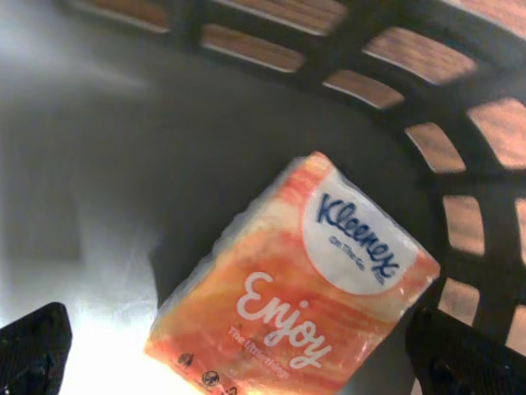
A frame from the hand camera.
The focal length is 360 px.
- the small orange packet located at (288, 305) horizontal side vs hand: right
